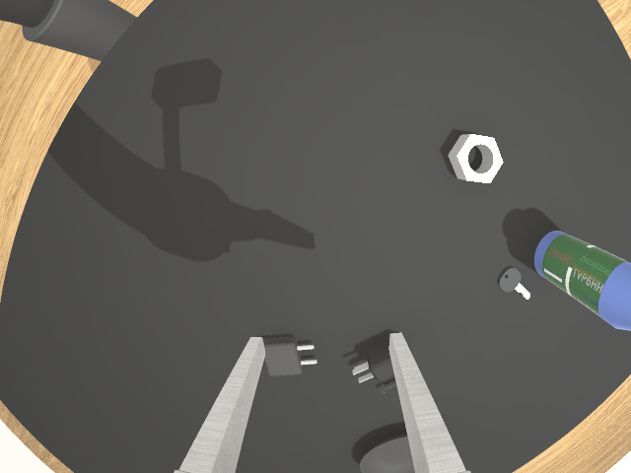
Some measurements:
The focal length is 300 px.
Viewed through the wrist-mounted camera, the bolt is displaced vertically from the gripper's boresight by 6 in down.
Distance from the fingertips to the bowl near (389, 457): 13 in.
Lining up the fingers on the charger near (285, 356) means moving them 2 in to the left and 4 in down.
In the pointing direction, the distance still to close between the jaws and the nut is 4 in.
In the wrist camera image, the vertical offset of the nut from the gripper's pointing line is 4 in up.
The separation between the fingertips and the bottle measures 9 in.
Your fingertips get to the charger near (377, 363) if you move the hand 2 in to the right, 3 in down and 3 in forward.
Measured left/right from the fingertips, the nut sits 5 in to the right.
